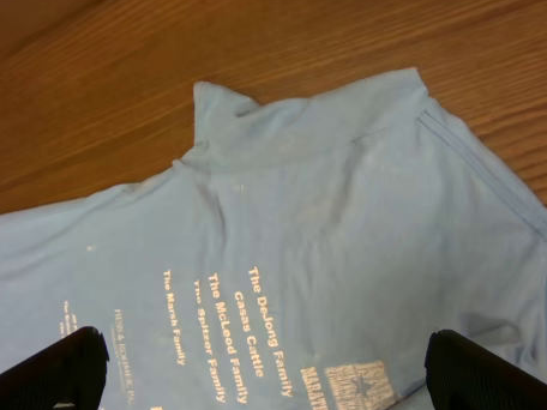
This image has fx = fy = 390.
Point x=268, y=174 is how far from the camera (inches)? Digits only.
Answer:
13.7
what is distance of point x=322, y=246 to the camera
Report lengths in inches. Digits only.
Answer:
12.9
Looking at this photo, what's the depth of point x=204, y=240 (inches)? Digits only.
Answer:
14.1
Point x=526, y=20 — depth (inches)? Digits only.
Answer:
11.9
